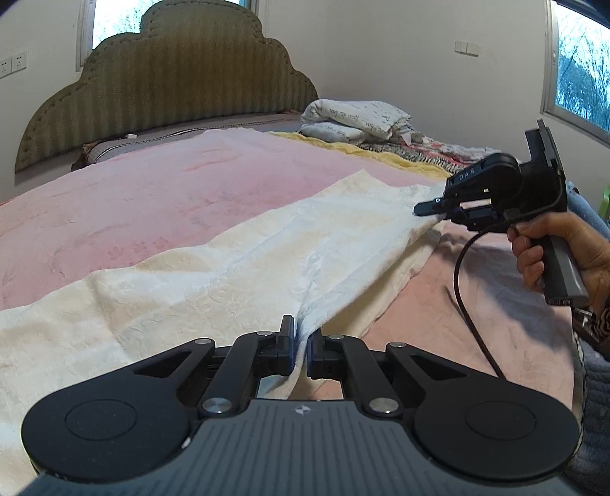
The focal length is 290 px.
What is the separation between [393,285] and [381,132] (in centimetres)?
84.3

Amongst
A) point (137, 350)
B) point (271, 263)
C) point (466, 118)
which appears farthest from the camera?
point (466, 118)

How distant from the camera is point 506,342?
18.5 centimetres

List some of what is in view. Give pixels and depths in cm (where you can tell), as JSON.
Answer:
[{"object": "cream pants", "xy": [236, 267]}, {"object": "pink bedspread", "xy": [160, 198], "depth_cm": 37.5}]

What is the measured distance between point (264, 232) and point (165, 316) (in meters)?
0.136

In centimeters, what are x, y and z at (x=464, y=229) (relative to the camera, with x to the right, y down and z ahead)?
(22.3, -4.1, 34.9)

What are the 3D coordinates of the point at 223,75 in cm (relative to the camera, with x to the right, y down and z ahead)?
(-47.0, -109.0, 140.0)

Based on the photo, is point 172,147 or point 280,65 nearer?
point 172,147

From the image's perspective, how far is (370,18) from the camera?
153.6 cm

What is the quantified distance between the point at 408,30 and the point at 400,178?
179.7 cm

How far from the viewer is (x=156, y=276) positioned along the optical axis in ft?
0.692

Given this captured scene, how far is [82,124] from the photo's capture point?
940 mm

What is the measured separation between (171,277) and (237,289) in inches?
2.33

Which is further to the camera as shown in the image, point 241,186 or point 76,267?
point 241,186

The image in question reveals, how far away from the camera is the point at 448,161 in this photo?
0.815 meters

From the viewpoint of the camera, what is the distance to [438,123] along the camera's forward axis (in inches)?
64.48

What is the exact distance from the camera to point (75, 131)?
92.5cm

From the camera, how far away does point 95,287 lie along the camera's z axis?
0.601 ft
